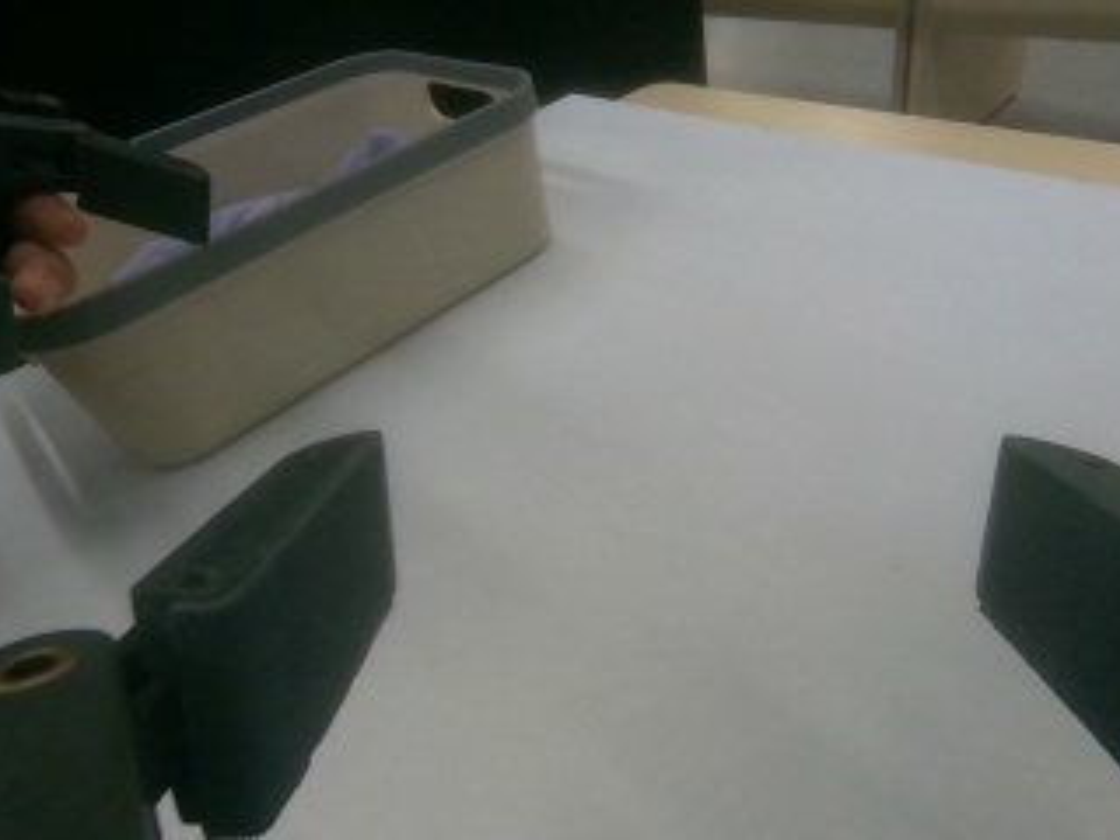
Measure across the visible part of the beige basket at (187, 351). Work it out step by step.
Actual size ≈ 25.0 cm
Edge pixels: (49, 373), (527, 81)
Apparent size = sqrt((527 - 49)^2 + (373 - 81)^2) = 560 px
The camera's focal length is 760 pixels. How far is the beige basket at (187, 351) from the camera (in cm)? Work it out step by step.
Distance from the camera = focal length * actual size / apparent size = 760 * 25.0 / 560 = 33.9 cm
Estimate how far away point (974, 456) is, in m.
0.269
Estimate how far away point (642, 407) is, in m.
0.319
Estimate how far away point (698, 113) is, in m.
0.612
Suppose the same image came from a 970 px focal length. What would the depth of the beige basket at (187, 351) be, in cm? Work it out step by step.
Distance from the camera = focal length * actual size / apparent size = 970 * 25.0 / 560 = 43.3 cm
